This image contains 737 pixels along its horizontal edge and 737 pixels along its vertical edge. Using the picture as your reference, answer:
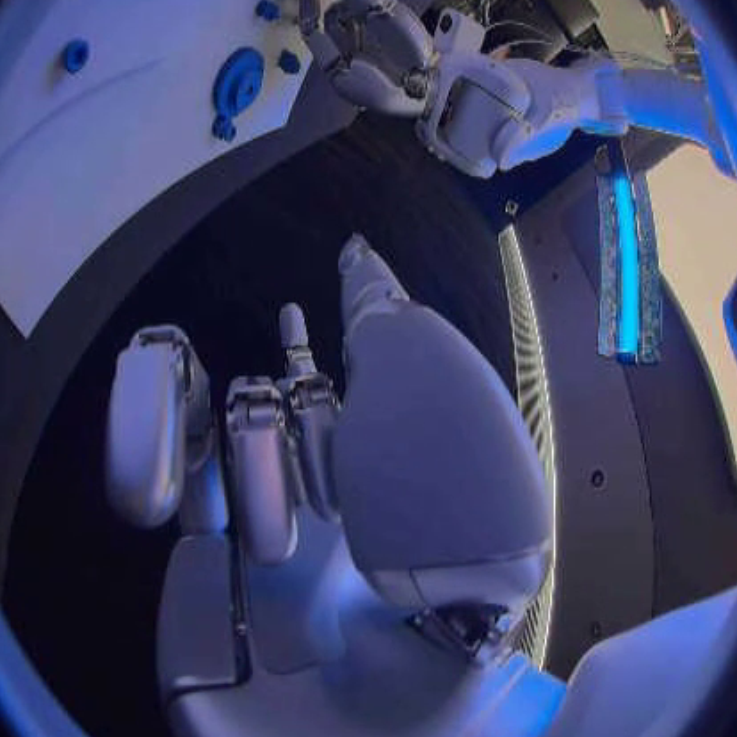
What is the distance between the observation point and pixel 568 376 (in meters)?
1.207

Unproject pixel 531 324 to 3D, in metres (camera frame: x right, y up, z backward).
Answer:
(1.205, 0.245, -1.525)

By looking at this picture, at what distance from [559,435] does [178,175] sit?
5.599 ft

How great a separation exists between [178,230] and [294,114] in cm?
24.3

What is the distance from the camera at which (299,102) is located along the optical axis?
0.282 metres

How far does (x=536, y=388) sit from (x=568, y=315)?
0.512 meters

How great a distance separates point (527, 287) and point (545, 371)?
0.655 meters

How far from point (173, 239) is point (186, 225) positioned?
2.4cm

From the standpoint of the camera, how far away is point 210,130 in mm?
164

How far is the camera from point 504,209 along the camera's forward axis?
2076mm

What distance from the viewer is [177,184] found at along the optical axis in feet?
0.574

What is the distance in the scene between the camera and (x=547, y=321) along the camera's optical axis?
1454 mm

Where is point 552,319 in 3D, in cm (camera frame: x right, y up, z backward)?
(133.3, 26.7, -142.2)

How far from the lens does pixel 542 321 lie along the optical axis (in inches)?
58.48

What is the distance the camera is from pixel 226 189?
0.282 metres

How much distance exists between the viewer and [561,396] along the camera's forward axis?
120.6 centimetres

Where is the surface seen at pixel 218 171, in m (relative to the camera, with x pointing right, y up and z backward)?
(-0.196, 0.205, -0.233)
